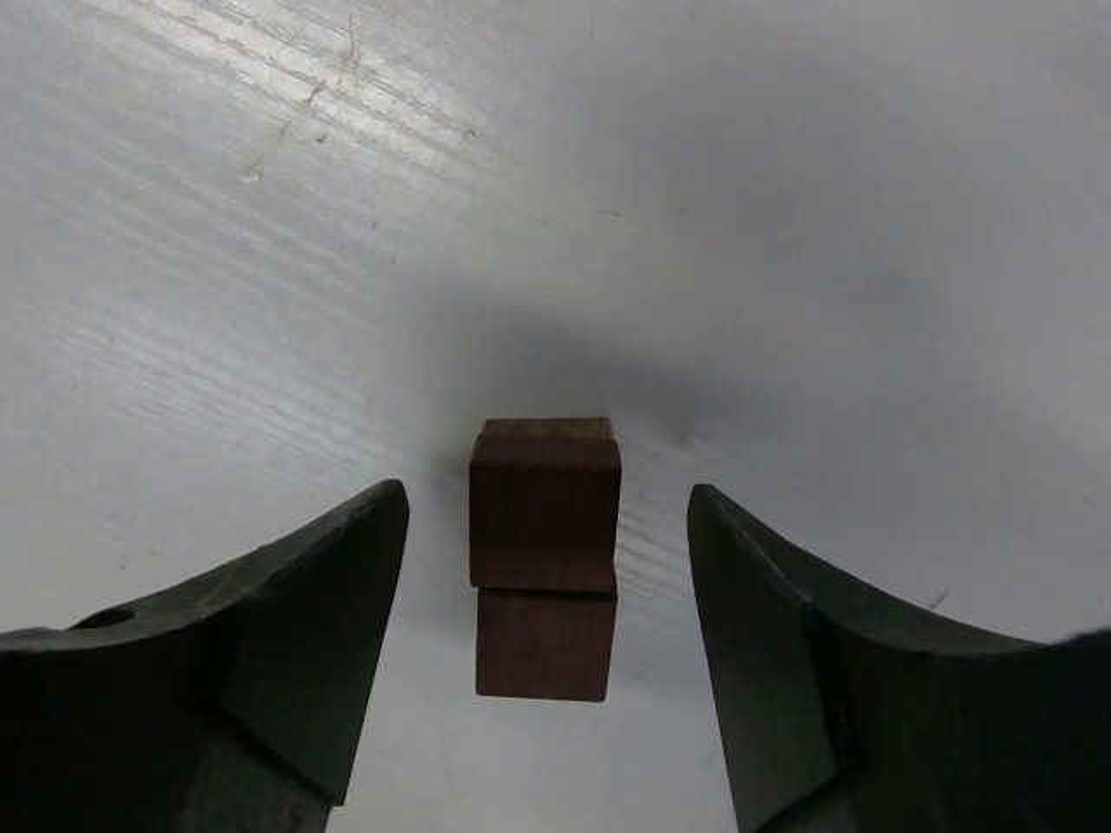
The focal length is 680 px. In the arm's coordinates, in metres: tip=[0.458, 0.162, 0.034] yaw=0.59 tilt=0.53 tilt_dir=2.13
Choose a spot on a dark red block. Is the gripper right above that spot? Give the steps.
Dark red block: at (545, 642)
Where the gripper would land: (544, 498)
Error right in the picture ≈ 0.000 m
Error up in the picture ≈ -0.027 m
Picture right, in the arm's axes = (cos(yaw), sin(yaw)) = (cos(0.59), sin(0.59)) = (0.831, 0.556)
Picture up, in the arm's axes = (-sin(yaw), cos(yaw)) = (-0.556, 0.831)
Move = error right × picture right + error up × picture up = 0.000 × (0.831, 0.556) + (-0.027) × (-0.556, 0.831) = (0.015, -0.022) m
Goal = tip + move = (0.458, 0.162) + (0.015, -0.022) = (0.473, 0.140) m
Distance to move = √(0.015² + (-0.022)²) = 0.027 m
Lined up (within 0.02 m)? 0.027 ≥ 0.02, so no
